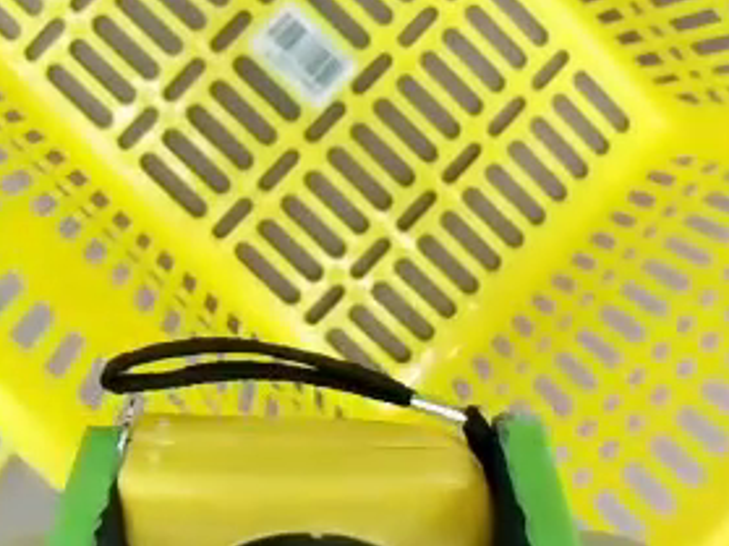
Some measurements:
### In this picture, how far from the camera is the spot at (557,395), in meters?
I'd estimate 0.338 meters.

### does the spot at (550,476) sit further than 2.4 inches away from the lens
Yes

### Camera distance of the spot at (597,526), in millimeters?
Estimated at 278 millimeters.

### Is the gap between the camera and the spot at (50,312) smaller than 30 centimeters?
Yes

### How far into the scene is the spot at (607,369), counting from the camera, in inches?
It's about 12.9 inches away.

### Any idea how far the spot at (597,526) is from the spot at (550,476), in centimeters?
Roughly 16.9 centimeters in a straight line.

